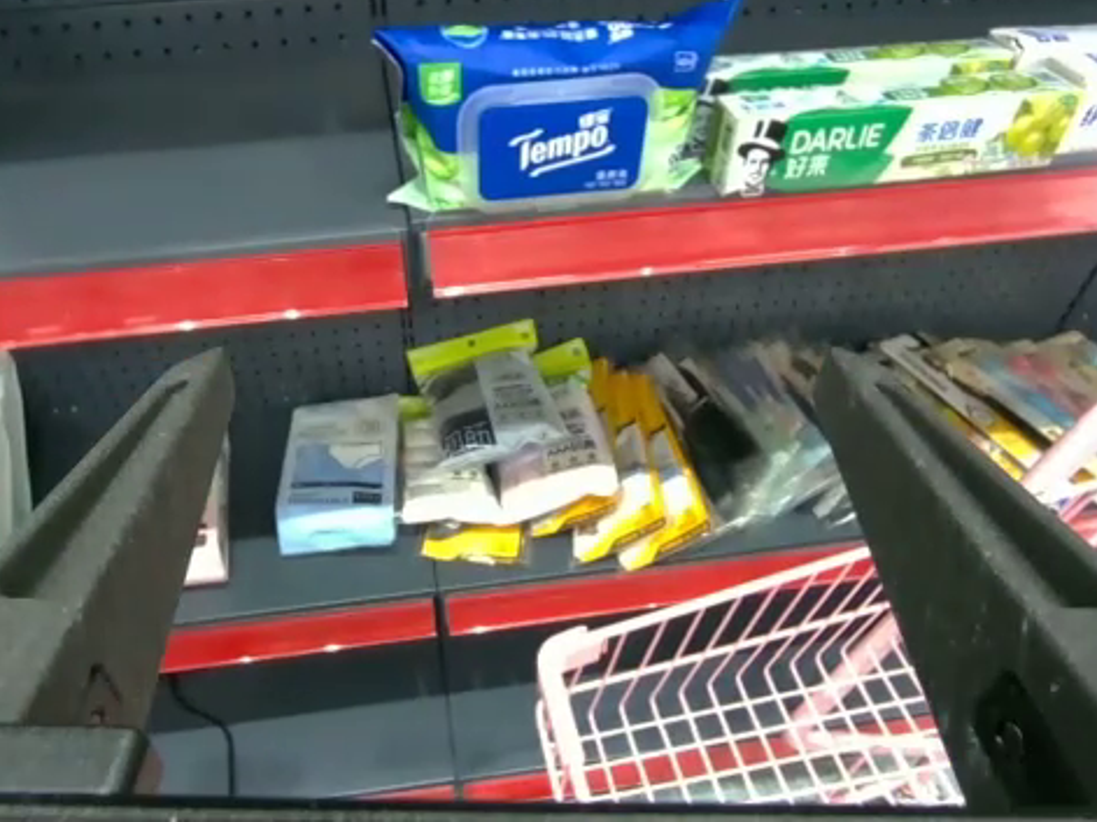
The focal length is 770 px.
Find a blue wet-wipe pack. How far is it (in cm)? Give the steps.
Pixel: (548, 108)
Edges: (400, 123), (697, 95)
Apparent span = √((697 - 400)² + (123 - 95)²) = 298 px
True span ≈ 16.6 cm
Distance from the camera = focal length × true span / apparent span = 770 × 16.6 / 298 = 42.9 cm
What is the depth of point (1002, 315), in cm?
96.7
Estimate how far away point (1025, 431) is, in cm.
81.8
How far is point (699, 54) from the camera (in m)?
0.410
